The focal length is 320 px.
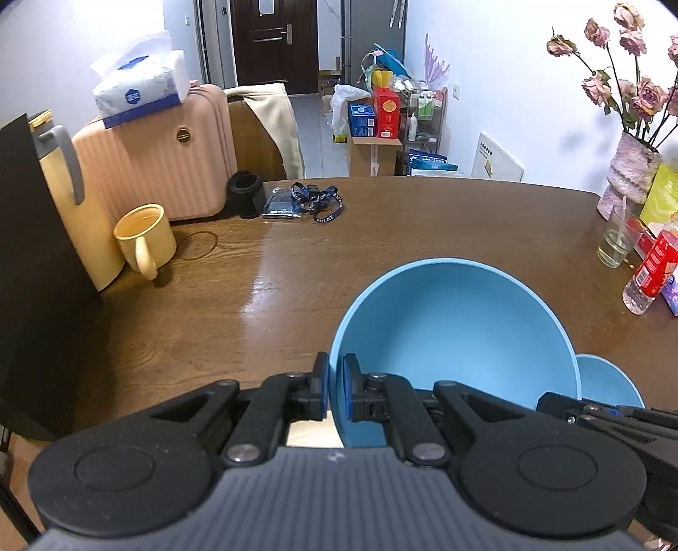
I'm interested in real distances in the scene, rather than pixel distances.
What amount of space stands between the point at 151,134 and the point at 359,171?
1775 millimetres

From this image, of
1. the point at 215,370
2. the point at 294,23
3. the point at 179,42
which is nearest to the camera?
the point at 215,370

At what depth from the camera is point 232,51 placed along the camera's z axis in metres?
3.490

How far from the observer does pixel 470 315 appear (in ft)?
0.672

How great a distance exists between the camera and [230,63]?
11.561 ft

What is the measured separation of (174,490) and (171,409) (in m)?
0.035

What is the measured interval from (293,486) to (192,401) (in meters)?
0.045

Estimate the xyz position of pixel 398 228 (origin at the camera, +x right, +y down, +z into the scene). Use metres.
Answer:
(0.103, -0.093, 0.533)

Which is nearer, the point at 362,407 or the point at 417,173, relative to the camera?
the point at 362,407

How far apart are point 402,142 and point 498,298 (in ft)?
6.715

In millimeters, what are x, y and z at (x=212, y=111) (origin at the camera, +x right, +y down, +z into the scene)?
(-206, -281, 437)

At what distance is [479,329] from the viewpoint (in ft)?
0.668

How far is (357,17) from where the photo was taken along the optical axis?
2099mm

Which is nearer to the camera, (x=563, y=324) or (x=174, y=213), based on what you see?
(x=563, y=324)

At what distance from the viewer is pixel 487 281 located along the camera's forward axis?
19.1 cm

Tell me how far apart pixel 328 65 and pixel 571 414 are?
16.254 feet

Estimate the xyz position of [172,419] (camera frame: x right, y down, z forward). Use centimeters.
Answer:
(-4.5, 3.7, 7.2)

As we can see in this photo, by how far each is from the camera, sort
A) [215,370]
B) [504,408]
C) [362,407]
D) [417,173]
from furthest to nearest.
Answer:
[417,173]
[215,370]
[362,407]
[504,408]

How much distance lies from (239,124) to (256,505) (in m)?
0.794

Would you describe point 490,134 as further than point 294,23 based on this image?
No

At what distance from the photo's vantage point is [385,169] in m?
2.007

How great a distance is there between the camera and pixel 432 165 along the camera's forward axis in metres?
1.748

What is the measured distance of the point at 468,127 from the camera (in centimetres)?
154.3
